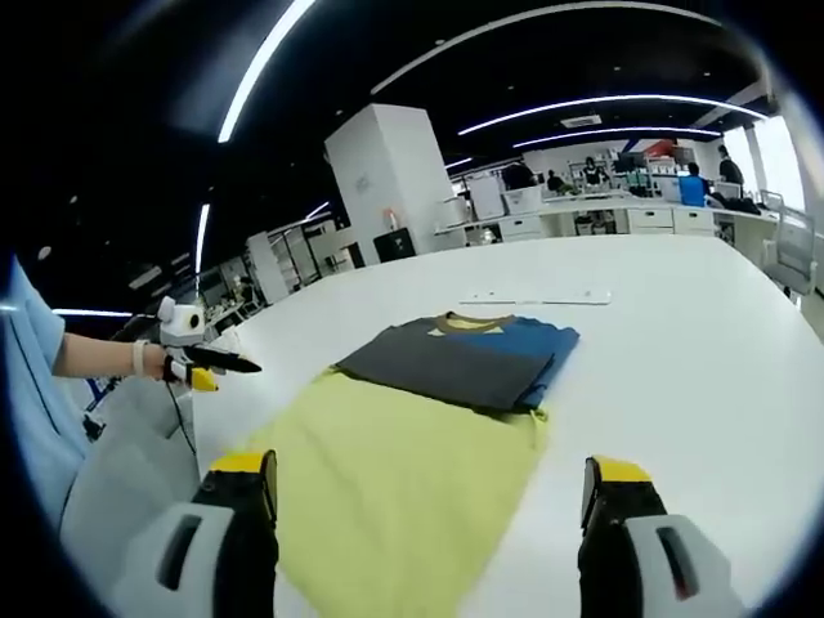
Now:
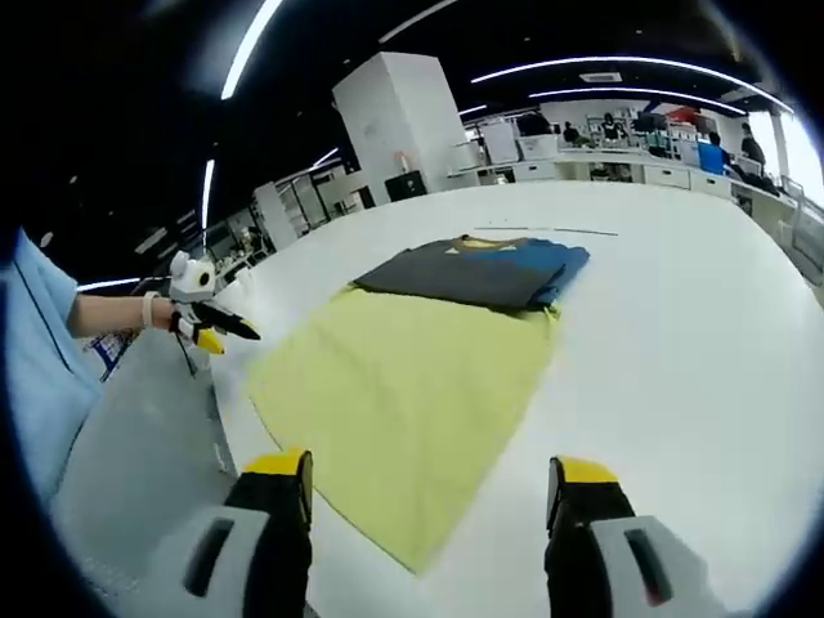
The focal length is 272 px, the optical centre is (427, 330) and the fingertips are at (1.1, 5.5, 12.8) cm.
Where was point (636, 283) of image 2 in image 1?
[630, 367]
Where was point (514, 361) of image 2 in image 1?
[497, 475]
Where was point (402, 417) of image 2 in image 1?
[381, 537]
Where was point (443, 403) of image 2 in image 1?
[424, 521]
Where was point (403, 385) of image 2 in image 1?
[383, 498]
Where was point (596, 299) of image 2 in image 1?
[587, 393]
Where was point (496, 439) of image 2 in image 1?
[477, 563]
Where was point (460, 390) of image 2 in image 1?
[441, 507]
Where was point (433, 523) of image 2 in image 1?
out of view
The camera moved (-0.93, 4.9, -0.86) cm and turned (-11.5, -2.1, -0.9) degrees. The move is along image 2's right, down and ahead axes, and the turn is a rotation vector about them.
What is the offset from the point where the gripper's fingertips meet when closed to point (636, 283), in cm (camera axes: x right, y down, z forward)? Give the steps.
In image 1: (630, 367)
Lens distortion: too large to triangulate
Estimated depth ≈ 23.4 cm
Right of the camera ≈ 23.3 cm
Down from the camera ≈ -5.3 cm
Offset = (right, down, depth) - fingertips = (23.3, -5.3, 23.4) - (1.1, 5.5, 12.8) = (22.2, -10.8, 10.6) cm
Between the fingers? no
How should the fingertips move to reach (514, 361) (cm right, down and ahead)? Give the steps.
In image 1: (497, 475)
Lens distortion: too large to triangulate
Estimated depth ≈ 20.6 cm
Right of the camera ≈ 6.9 cm
Down from the camera ≈ 2.4 cm
Offset = (right, down, depth) - fingertips = (6.9, 2.4, 20.6) - (1.1, 5.5, 12.8) = (5.8, -3.1, 7.8) cm
Between the fingers? no
